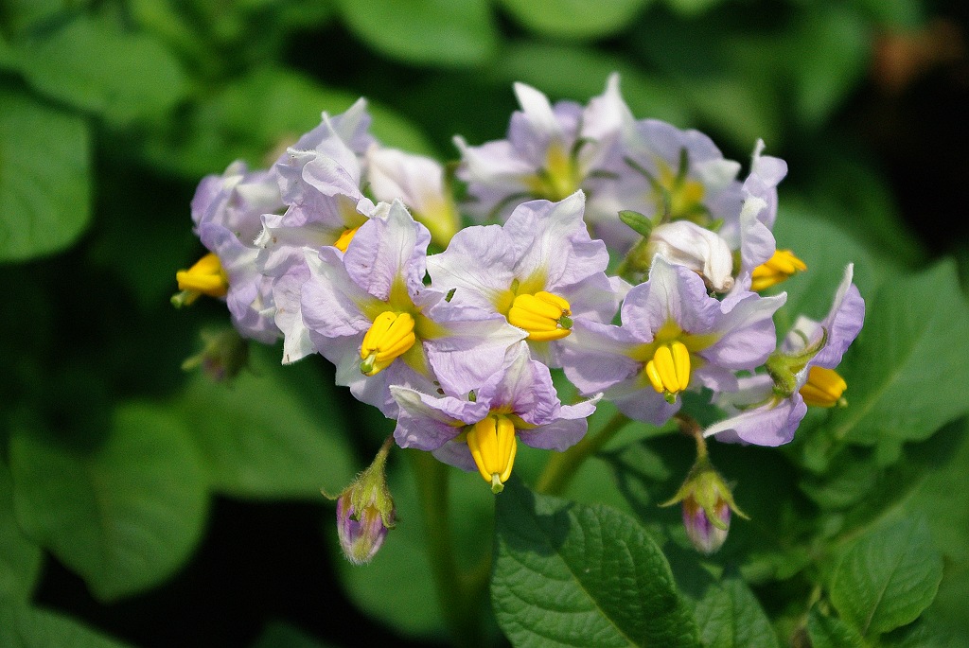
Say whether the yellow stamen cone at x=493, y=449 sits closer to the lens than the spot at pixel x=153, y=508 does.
Yes.
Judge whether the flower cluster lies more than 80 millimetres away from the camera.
Yes.
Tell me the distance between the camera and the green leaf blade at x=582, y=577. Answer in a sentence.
The distance from the camera to the green leaf blade at x=582, y=577 is 157 millimetres.
